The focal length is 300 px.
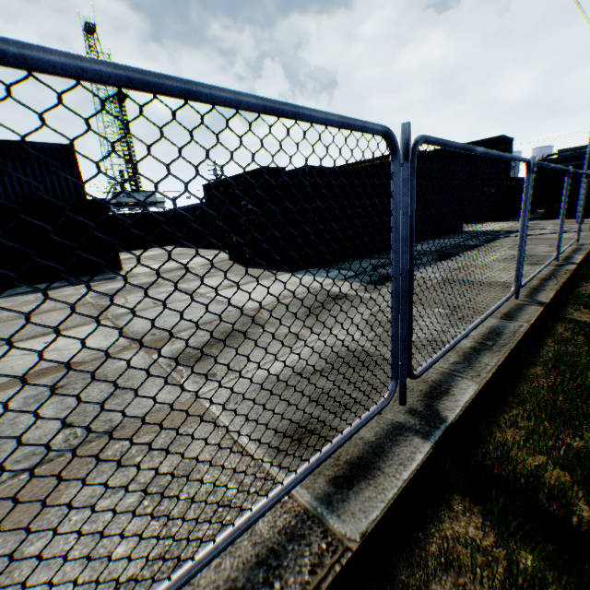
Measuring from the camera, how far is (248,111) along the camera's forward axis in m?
1.23

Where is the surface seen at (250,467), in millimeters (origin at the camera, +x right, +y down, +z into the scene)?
(-315, 1217, 2076)

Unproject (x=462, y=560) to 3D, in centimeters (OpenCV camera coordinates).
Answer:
(86, 136, 151)

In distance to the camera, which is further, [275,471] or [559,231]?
[559,231]

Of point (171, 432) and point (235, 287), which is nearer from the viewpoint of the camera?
point (171, 432)

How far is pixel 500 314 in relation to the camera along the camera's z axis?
14.4ft

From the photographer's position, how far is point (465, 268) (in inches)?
295

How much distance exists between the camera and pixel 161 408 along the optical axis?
2.84 m

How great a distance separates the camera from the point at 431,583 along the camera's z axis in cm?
151

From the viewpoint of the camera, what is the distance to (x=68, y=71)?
0.83m

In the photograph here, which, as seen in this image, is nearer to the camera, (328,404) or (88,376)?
(328,404)

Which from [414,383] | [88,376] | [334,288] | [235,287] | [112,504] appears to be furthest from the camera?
[235,287]

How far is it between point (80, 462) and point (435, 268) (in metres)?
7.93

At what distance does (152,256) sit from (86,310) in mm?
11603

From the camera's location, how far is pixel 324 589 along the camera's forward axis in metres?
1.38

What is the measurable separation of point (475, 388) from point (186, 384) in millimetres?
2892

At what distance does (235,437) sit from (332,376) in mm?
1190

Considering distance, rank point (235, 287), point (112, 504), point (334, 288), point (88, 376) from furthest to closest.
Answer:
point (235, 287) > point (334, 288) > point (88, 376) > point (112, 504)

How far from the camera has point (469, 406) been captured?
257 cm

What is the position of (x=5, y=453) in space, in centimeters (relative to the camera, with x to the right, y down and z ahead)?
(-238, 130, 243)

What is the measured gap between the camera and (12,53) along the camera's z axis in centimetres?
75

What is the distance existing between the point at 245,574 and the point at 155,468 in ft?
2.63

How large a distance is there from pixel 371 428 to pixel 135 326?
4.55 metres
